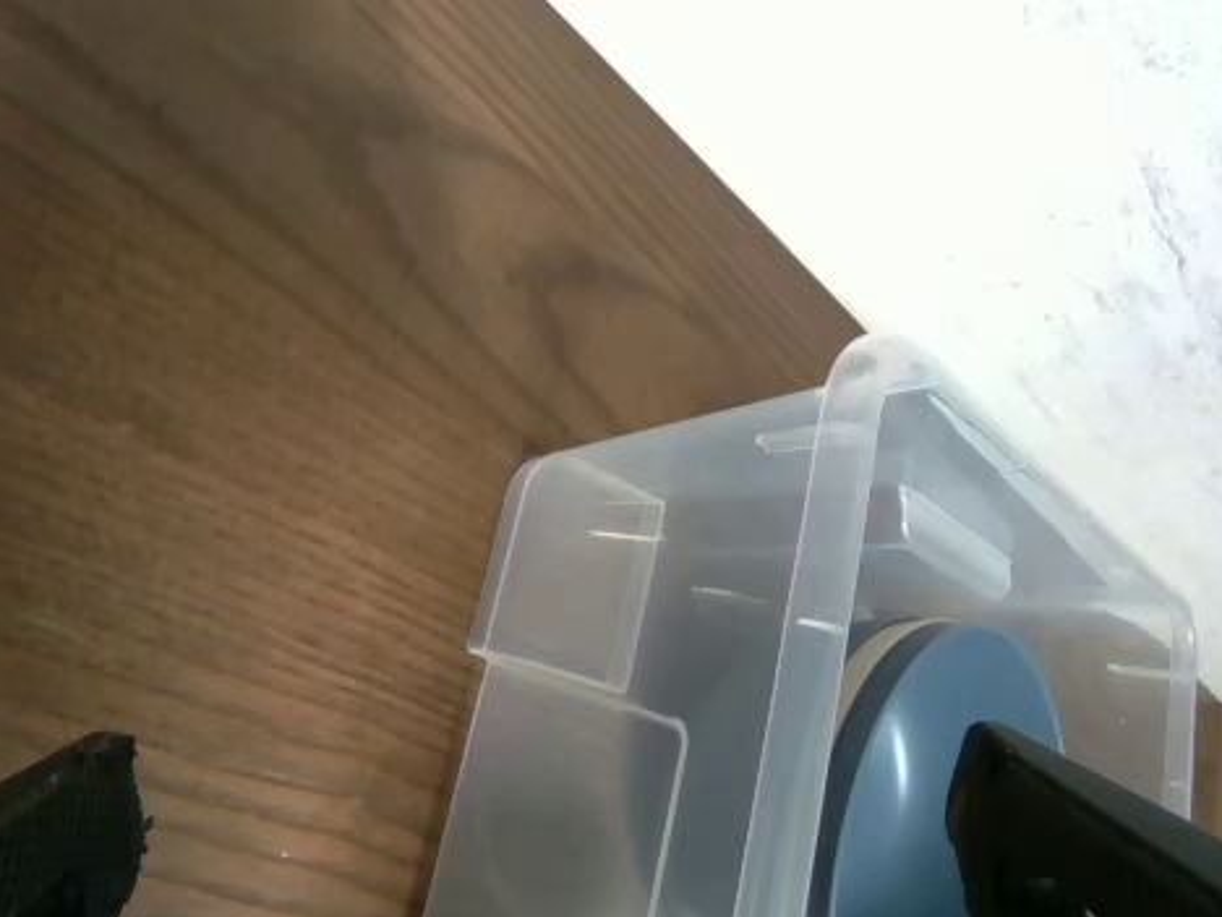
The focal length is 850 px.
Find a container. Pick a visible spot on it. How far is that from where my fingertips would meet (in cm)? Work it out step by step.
Where the fingertips would meet: at (521, 771), depth ≈ 9.5 cm
Container: at (849, 458), depth ≈ 18.6 cm
Ahead = object depth - fingertip depth = 18.6 - 9.5 = 9.1 cm
Right of the fingertips ≈ 7.1 cm
Down from the fingertips ≈ -3.7 cm
Straight-line distance = √(ahead² + right² + down²) = √(9.1² + 7.1² + (-3.7)²) = 12.1 cm
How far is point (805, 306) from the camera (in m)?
0.421
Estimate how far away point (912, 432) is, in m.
0.224
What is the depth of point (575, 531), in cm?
30.6
